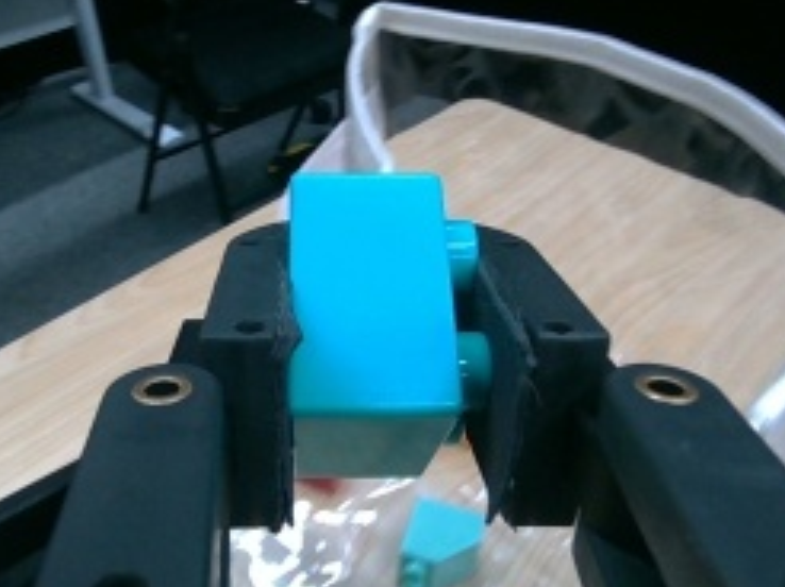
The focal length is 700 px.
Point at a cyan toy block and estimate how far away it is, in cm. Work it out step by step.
Pixel: (368, 301)
Endpoints: (381, 173), (381, 473)
Apparent size = 473 − 173 = 300 px
Physical size ≈ 4.8 cm
Distance = focal length × physical size ÷ apparent size = 700 × 4.8 ÷ 300 = 11.2 cm
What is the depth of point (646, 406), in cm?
7.4
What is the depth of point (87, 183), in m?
1.77
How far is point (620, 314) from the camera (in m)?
0.44
